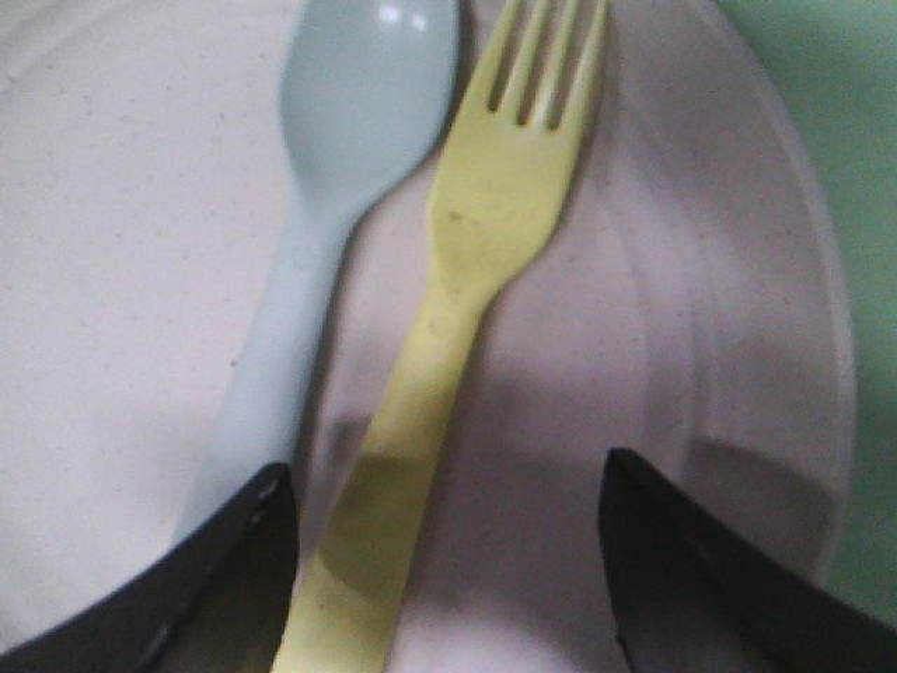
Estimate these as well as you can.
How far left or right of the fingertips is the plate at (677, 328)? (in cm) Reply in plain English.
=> The arm's lateral step to align the jaws with the plate at (677, 328) is 4.2 cm right.
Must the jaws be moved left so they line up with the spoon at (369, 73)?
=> Yes
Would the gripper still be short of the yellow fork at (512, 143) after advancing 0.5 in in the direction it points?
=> Yes
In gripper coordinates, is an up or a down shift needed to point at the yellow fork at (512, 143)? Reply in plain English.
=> For pointing at the yellow fork at (512, 143), the required vertical shift in the tool frame is up.
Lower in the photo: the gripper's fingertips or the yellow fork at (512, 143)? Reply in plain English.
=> In the photo, the gripper's fingertips appear lower than the yellow fork at (512, 143).
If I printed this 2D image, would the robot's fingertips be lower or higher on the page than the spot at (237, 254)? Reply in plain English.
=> In the 2D image, the robot's fingertips appear lower than the spot at (237, 254).
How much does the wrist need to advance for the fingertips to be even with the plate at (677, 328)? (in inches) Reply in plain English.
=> Along the gripper's pointing direction, the plate at (677, 328) lies ahead of the fingertips by 1.0 in.
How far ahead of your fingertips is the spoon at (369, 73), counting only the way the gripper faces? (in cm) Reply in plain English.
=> Projected onto the approach axis, the distance from the fingertips to the spoon at (369, 73) comes to 3.7 cm.
